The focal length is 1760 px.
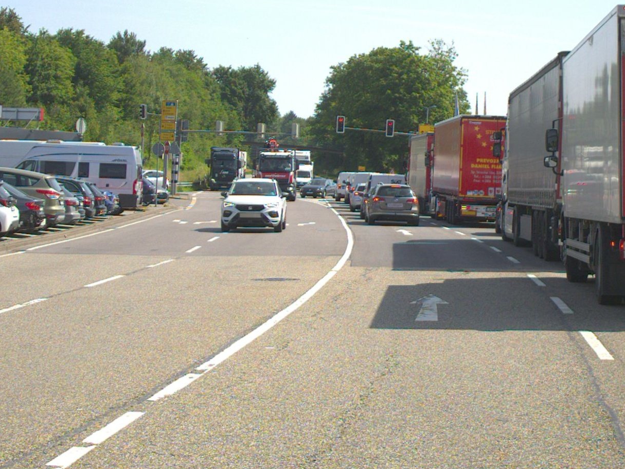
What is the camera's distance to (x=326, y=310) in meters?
21.9

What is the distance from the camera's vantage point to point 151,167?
6787cm

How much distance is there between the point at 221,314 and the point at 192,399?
8.35m

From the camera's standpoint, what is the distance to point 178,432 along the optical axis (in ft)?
36.3

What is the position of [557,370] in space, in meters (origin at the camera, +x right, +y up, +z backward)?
(2.07, -1.14, -14.95)

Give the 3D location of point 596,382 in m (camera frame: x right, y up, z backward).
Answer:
(2.26, -1.17, -14.08)

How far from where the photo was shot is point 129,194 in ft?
203

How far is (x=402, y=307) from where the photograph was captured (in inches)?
885

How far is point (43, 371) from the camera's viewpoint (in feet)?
47.7

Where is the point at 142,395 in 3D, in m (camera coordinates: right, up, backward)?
(-1.25, -1.17, -12.92)

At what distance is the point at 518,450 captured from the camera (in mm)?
10464

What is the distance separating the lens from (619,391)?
1351cm

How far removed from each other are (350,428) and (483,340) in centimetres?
671

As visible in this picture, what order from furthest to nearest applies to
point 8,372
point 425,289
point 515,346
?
point 425,289 → point 515,346 → point 8,372

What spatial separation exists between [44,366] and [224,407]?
3.23m

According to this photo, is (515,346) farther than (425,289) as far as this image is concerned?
No

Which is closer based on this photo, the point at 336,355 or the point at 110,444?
the point at 110,444

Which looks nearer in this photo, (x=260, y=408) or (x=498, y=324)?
(x=260, y=408)

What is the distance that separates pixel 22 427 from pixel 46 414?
641 millimetres

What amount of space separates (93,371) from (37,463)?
5.02 metres

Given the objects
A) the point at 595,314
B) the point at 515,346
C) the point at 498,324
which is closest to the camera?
the point at 515,346

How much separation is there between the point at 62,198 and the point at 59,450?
37.7 metres

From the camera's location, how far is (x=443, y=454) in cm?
1027
